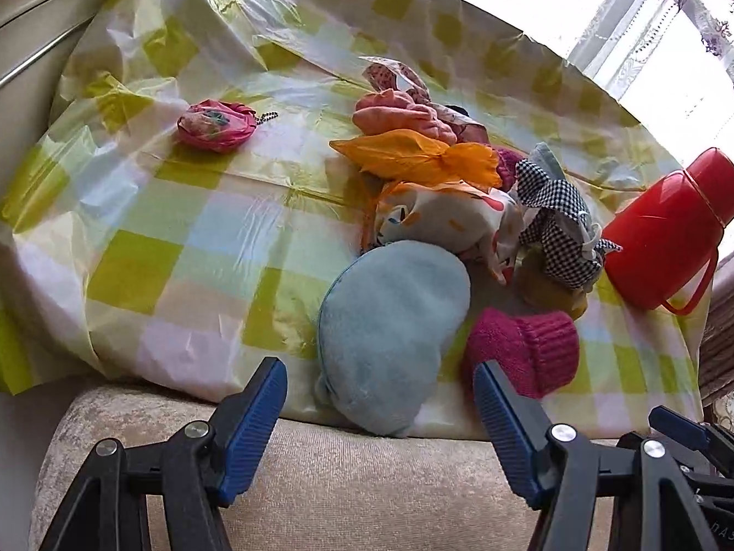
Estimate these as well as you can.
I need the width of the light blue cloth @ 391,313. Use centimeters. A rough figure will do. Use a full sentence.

Measured across, the light blue cloth @ 391,313 comes to 7 cm.

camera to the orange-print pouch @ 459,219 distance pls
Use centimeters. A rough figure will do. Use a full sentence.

Measured from the camera, the orange-print pouch @ 459,219 is 22 cm away.

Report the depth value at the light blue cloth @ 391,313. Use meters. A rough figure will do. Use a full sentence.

The camera is separated from the light blue cloth @ 391,313 by 0.18 m.

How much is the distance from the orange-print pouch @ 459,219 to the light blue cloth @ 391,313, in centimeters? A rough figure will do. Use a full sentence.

The Euclidean distance from the orange-print pouch @ 459,219 to the light blue cloth @ 391,313 measures 9 cm.

